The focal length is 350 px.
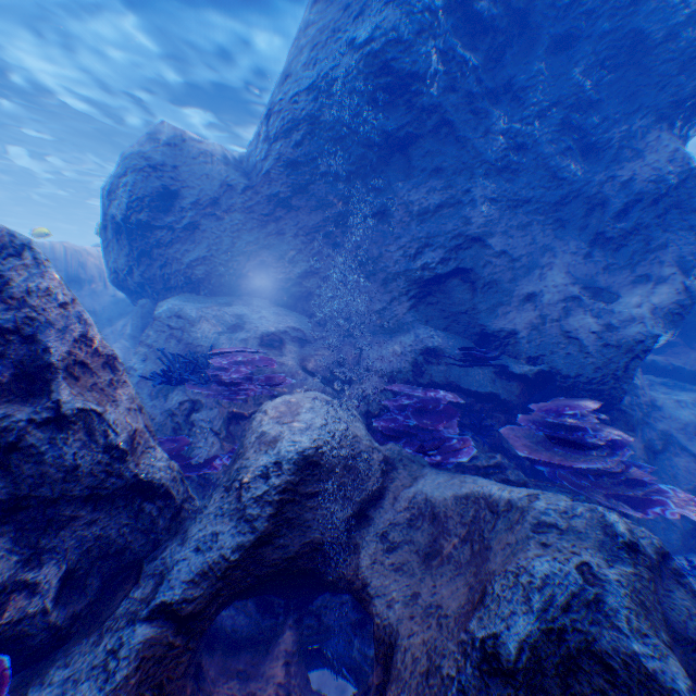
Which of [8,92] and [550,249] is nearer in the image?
[550,249]

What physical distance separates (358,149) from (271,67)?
7.97m

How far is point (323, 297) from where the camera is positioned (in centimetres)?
737

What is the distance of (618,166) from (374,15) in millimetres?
5058

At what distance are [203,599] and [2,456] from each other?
183cm

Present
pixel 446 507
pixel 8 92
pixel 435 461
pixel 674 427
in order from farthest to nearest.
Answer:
pixel 8 92 → pixel 674 427 → pixel 435 461 → pixel 446 507

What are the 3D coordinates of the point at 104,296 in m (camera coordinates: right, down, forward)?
(-7.20, -1.53, 10.31)

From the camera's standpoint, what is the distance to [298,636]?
3.94 meters

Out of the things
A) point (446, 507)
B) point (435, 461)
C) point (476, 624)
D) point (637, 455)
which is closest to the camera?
point (476, 624)

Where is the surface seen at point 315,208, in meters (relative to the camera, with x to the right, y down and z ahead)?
(-0.64, -2.77, 6.89)

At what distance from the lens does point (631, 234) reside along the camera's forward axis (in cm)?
618

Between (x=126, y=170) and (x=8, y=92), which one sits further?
(x=8, y=92)

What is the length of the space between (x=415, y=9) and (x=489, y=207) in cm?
344

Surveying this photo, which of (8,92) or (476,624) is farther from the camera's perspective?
(8,92)

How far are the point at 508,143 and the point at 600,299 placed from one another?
337cm

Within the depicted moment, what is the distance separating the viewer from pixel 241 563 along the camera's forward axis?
2.89 m

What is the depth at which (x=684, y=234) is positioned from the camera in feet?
19.6

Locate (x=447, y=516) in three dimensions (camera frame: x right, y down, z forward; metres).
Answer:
(1.02, 1.72, 3.55)

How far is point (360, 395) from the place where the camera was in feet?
18.8

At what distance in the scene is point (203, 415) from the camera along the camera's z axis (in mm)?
5074

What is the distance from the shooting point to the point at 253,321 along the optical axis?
7.05 meters

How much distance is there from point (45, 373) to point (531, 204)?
25.3 ft

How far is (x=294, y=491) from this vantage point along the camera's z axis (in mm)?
3213
